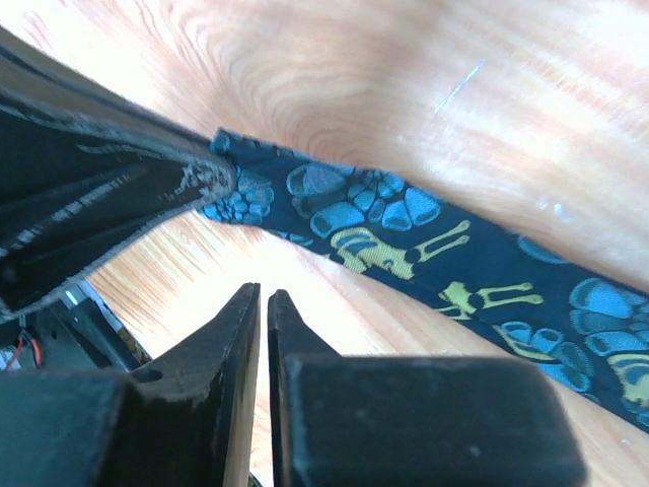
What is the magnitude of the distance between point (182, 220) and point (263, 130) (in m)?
0.068

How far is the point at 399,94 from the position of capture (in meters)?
0.168

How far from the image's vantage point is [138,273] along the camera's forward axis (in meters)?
0.245

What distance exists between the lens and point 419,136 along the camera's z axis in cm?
16.8

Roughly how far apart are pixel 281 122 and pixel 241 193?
2.09 inches

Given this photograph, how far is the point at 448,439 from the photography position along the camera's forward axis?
0.102 ft

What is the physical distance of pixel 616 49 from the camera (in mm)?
141

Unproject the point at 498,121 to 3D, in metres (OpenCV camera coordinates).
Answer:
(0.060, -0.042, 0.157)

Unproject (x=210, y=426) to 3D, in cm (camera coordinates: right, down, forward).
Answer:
(-1.6, 2.5, 5.9)

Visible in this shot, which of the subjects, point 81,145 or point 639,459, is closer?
point 81,145

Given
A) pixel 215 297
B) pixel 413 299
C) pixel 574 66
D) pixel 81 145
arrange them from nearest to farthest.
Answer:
pixel 81 145
pixel 574 66
pixel 413 299
pixel 215 297

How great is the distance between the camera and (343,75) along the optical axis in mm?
175

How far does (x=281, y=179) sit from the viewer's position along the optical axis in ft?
0.492

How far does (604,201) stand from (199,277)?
6.99 inches

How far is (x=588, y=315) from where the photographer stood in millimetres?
145

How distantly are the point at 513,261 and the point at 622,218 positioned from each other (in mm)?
35

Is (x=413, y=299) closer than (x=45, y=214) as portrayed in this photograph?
No

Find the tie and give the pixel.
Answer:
[423,238]
